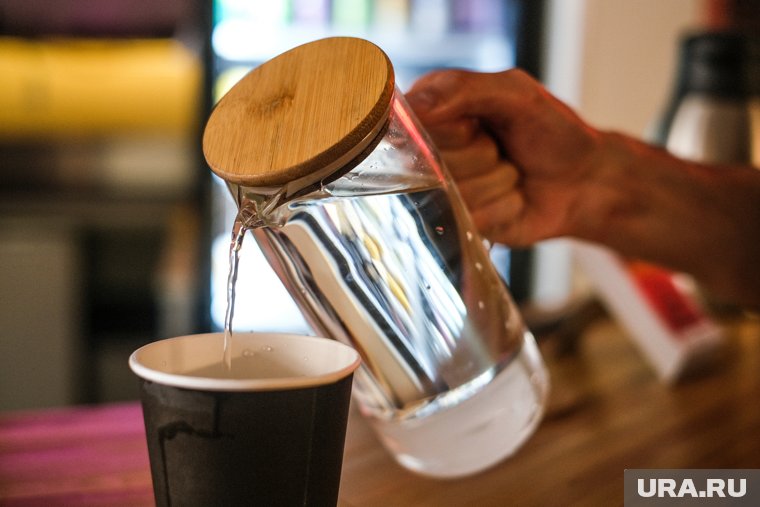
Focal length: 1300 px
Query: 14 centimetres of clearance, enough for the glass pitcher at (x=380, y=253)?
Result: yep
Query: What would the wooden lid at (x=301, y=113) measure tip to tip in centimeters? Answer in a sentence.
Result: Tip to tip, the wooden lid at (x=301, y=113) measures about 8.3 centimetres.
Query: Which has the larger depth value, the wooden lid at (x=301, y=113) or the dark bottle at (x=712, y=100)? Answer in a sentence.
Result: From the camera's viewpoint, the farther of the wooden lid at (x=301, y=113) and the dark bottle at (x=712, y=100) is the dark bottle.
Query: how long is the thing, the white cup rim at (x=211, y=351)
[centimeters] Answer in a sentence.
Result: The real-world length of the white cup rim at (x=211, y=351) comes to approximately 9.3 centimetres.
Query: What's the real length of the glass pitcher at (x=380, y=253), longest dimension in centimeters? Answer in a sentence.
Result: From one end to the other, the glass pitcher at (x=380, y=253) is roughly 19.7 centimetres.
